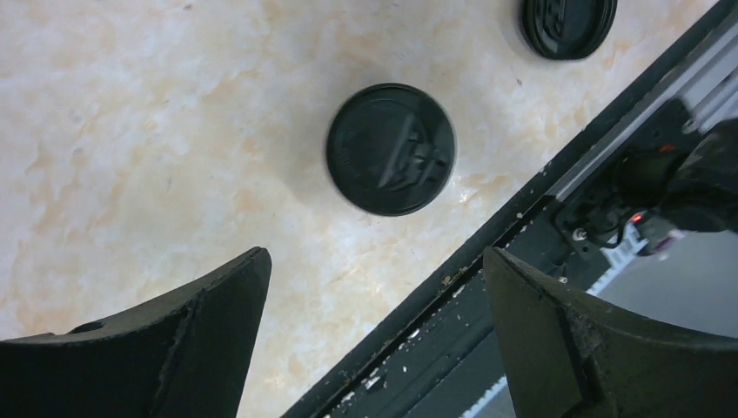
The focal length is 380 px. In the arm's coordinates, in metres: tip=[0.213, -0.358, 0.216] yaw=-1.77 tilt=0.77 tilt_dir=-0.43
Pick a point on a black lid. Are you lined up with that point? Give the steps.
Black lid: pixel (391, 150)
Spot straight below the gripper: (327, 203)
Gap right in the image ~ 0.034 m
Gap up in the image ~ 0.046 m
Image right, in the arm's axes = (cos(yaw), sin(yaw)) = (cos(-1.77), sin(-1.77)) = (-0.198, -0.980)
Image up, in the arm's axes = (-sin(yaw), cos(yaw)) = (0.980, -0.198)
Move = gap right * image right + gap up * image up = 0.034 * (-0.198, -0.980) + 0.046 * (0.980, -0.198) = (0.038, -0.042) m
New position = tip + move = (0.213, -0.358) + (0.038, -0.042) = (0.251, -0.400) m
Length of the move = sqrt(0.038**2 + (-0.042)**2) = 0.057 m
Lined up (within 0.02 m)? 0.057 >= 0.02, so no
